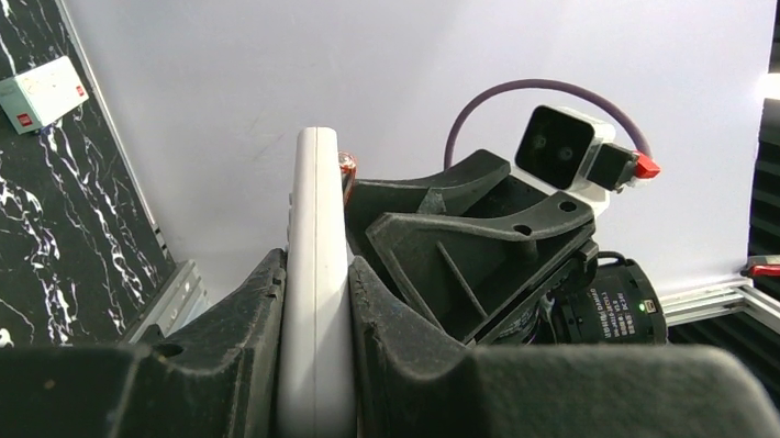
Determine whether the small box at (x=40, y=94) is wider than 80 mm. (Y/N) N
